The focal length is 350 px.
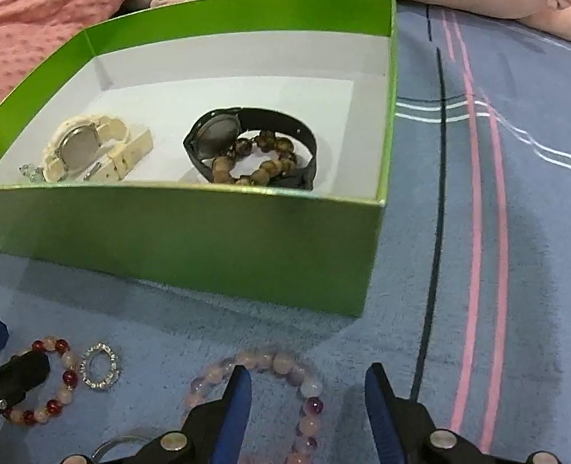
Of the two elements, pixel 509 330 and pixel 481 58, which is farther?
pixel 481 58

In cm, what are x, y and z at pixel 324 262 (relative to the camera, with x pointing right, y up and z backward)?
(1.3, -1.0, -11.5)

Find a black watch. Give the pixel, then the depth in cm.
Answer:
[218,134], 19.3 cm

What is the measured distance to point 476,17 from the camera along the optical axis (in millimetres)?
367

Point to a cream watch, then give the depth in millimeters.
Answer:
(88,148), 221 millimeters

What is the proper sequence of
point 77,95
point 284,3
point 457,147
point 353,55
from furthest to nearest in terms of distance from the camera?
point 77,95 → point 353,55 → point 284,3 → point 457,147

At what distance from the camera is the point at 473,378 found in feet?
0.400

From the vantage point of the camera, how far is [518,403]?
11.1 centimetres

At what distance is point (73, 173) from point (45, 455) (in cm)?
18.6

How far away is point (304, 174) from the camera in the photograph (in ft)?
0.558

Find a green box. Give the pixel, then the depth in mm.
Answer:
(178, 238), 125 mm

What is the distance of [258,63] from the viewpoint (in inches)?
10.53

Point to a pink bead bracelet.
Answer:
(282, 410)

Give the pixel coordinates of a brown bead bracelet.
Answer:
(253, 164)

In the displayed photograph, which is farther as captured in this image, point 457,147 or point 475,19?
point 475,19

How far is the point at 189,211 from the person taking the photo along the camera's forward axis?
10.8 cm

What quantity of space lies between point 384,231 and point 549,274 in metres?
0.093

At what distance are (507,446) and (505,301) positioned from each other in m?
0.068

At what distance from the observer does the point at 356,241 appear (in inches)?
4.00

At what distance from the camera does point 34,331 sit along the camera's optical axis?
15.9 cm

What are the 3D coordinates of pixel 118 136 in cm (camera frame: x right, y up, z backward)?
(-11.9, 7.2, -22.6)

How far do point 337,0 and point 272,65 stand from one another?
0.256 feet

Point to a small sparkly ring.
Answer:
(98,363)
